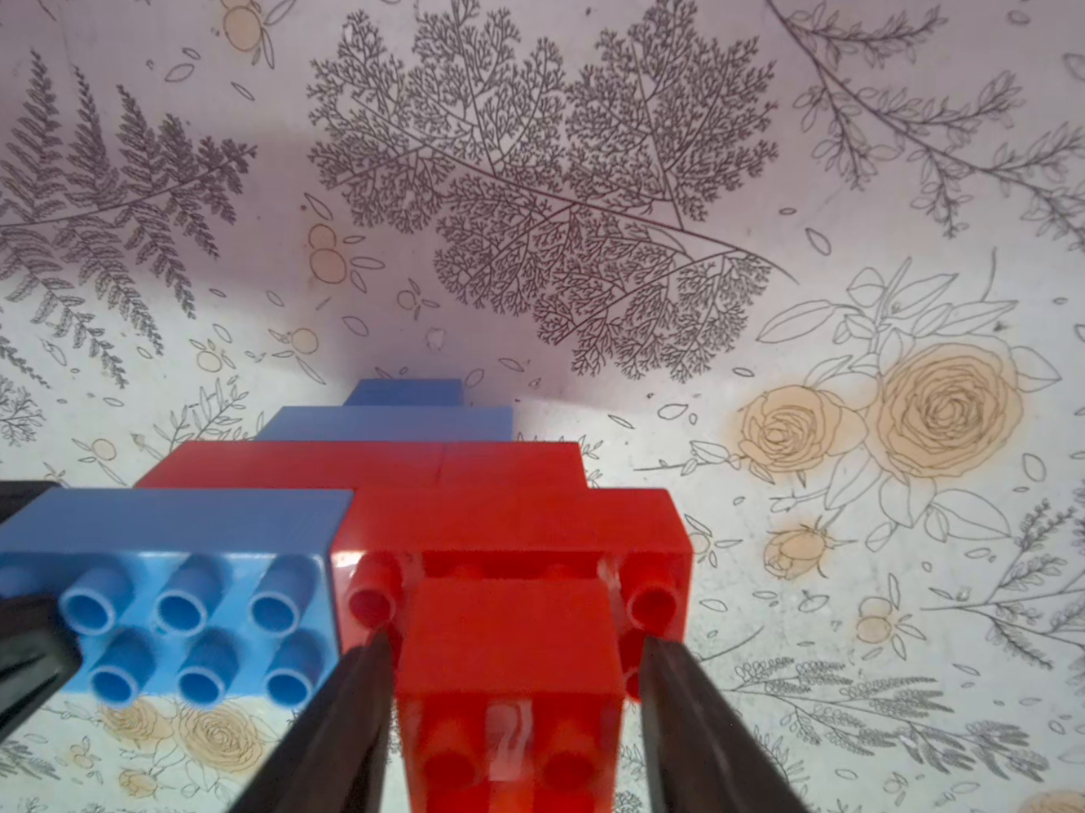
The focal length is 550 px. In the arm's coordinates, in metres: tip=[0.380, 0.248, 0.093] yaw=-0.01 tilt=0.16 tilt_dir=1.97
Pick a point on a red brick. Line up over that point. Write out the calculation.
Red brick: at (509, 703)
Going straight down, the gripper lands at: (539, 687)
Error right in the image ≈ -0.004 m
Error up in the image ≈ 0.012 m, after correcting for the viewing angle (in raw pixels, the point is below the landing spot)
Image right, in the arm's axes = (cos(yaw), sin(yaw)) = (cos(-0.01), sin(-0.01)) = (1.000, -0.010)
Image up, in the arm's axes = (-sin(yaw), cos(yaw)) = (0.010, 1.000)
Move = error right * image right + error up * image up = -0.004 * (1.000, -0.010) + 0.012 * (0.010, 1.000) = (-0.004, 0.012) m
New position = tip + move = (0.380, 0.248) + (-0.004, 0.012) = (0.376, 0.260) m
Length of the move = sqrt((-0.004)^2 + 0.012^2) = 0.013 m
Lined up to begin with (within 0.02 m)? 0.013 < 0.02, so yes
